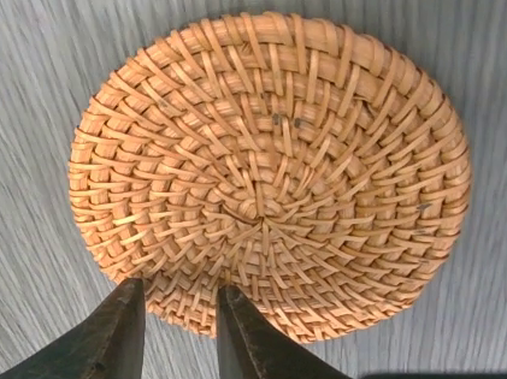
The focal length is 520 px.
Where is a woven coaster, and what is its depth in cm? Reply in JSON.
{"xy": [271, 170], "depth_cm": 12.5}
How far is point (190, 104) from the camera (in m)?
0.117
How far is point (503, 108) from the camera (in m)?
0.113
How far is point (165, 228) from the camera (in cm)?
13.9
